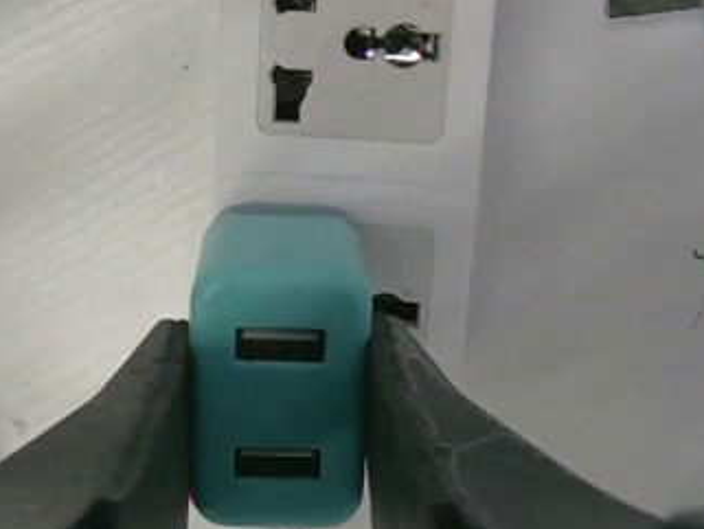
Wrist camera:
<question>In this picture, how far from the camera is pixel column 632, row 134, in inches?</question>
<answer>I'd estimate 8.0 in.</answer>
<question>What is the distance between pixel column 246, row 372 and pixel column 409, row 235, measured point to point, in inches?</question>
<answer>Close to 2.1 in.</answer>
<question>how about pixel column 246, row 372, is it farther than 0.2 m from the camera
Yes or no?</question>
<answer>No</answer>
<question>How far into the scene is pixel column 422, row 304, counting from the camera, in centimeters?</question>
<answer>I'd say 17.9 cm.</answer>
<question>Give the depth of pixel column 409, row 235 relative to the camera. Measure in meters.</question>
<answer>The depth is 0.176 m.</answer>
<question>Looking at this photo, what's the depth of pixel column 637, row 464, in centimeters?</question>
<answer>It's about 22.1 cm away.</answer>
